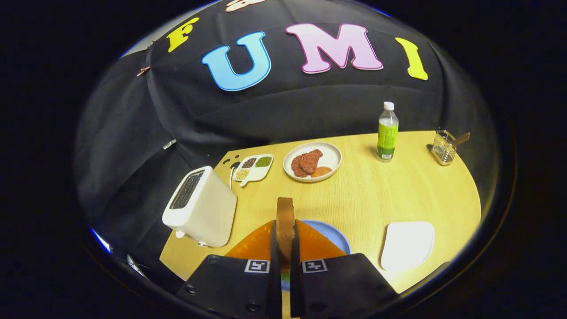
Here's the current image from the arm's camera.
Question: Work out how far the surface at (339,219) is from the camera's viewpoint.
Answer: Approx. 31.0 cm

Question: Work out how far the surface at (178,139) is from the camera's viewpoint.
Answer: Approx. 72.2 cm

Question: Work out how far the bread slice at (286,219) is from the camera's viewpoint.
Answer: Approx. 11.6 cm

